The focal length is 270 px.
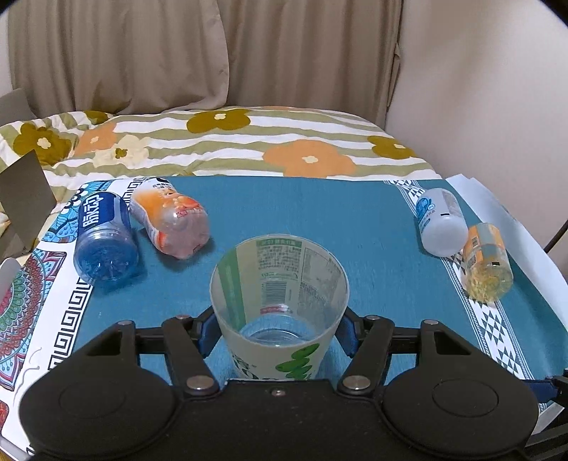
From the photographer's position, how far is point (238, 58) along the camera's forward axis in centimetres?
109.5

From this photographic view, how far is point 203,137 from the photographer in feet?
2.918

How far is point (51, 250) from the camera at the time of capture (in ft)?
0.806

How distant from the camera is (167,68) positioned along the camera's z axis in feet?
3.347

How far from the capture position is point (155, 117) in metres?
0.996

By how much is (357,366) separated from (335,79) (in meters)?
1.524

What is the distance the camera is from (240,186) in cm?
35.9

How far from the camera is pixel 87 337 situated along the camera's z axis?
7.19 inches

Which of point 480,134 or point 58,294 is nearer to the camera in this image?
point 58,294

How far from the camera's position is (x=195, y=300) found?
22.6 cm

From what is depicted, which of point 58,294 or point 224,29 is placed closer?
point 58,294

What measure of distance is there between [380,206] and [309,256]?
0.844ft

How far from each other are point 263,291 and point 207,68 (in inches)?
50.23

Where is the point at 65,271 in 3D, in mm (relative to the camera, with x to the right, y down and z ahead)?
(-243, 28, 228)

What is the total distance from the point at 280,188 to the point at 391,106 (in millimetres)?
1273

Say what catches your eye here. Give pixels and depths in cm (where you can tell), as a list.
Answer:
- wall [497,88]
- flowered bedspread [231,141]: 86.4 cm
- blue cup [105,241]: 19.4 cm
- orange cup [170,220]: 21.9 cm
- yellow-orange cup [486,262]: 21.4 cm
- white cup [280,349]: 9.8 cm

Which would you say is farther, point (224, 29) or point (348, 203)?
point (224, 29)

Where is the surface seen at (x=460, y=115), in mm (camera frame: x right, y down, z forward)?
(719, -517, 769)
